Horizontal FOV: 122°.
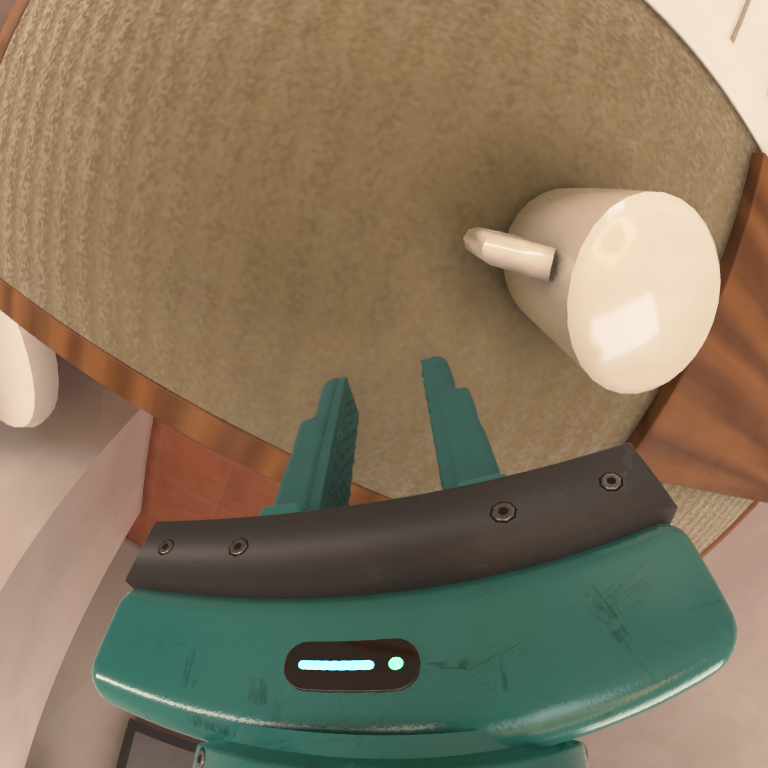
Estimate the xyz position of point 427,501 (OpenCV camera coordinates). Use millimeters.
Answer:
(8, 21, 63)

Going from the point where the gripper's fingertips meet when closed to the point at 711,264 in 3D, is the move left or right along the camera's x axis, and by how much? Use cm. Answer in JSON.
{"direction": "right", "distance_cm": 11.7}

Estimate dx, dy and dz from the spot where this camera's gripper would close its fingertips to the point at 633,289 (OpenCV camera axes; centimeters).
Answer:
(7.9, -3.2, -5.8)

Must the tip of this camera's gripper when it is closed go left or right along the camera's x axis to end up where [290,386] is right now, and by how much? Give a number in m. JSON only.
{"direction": "left", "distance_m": 0.056}

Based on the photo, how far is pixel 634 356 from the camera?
106mm

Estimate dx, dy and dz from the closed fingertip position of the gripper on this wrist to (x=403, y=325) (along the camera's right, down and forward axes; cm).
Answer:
(0.8, -3.2, 3.2)

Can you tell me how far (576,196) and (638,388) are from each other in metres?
0.077

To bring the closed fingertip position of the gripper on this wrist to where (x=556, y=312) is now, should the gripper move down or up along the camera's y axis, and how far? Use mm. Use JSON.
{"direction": "up", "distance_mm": 26}

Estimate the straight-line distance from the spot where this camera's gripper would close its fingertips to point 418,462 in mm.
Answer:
93

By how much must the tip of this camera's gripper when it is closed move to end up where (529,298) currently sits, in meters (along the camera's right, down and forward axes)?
(0.058, -0.037, -0.015)

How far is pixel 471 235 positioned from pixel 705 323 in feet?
0.335

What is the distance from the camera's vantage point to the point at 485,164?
144mm

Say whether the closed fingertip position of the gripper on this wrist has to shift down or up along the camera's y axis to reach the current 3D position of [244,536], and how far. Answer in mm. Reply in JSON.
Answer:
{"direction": "down", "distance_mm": 29}

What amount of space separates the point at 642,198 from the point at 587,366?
0.198 feet

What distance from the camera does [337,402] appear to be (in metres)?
0.131

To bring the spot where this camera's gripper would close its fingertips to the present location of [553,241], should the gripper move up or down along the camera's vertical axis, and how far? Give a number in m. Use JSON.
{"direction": "up", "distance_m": 0.052}

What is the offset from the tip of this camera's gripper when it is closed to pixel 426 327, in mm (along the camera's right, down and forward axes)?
(20, -31, 32)

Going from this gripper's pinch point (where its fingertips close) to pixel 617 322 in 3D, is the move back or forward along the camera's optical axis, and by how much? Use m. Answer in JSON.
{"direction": "back", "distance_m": 0.053}

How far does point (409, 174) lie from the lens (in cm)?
14.8

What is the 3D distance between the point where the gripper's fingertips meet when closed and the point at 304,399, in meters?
0.073
